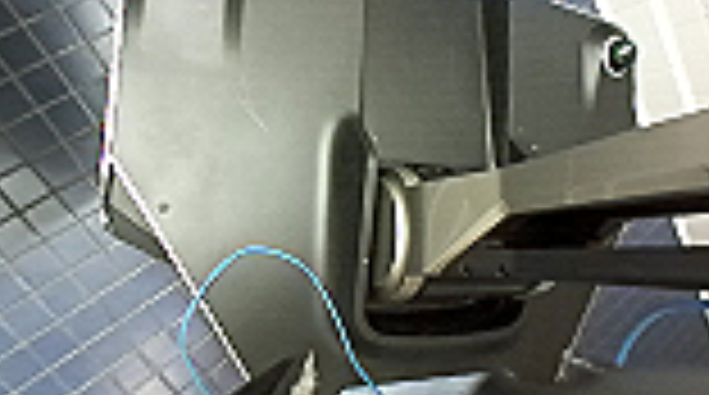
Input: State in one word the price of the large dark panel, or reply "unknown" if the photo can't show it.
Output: Unknown
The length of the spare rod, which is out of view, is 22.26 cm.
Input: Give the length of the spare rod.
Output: 22.26 cm
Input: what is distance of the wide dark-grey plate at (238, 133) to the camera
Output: Looks like 38.0 cm.
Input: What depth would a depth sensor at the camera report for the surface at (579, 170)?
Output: It's roughly 21.4 cm from the lens.
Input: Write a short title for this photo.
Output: Dark panel above tiled surface
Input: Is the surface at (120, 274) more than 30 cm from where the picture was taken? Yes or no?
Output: yes
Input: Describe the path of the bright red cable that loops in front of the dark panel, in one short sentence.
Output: The cable looping in front of the panel is light blue, not red, and it arches up and back down.
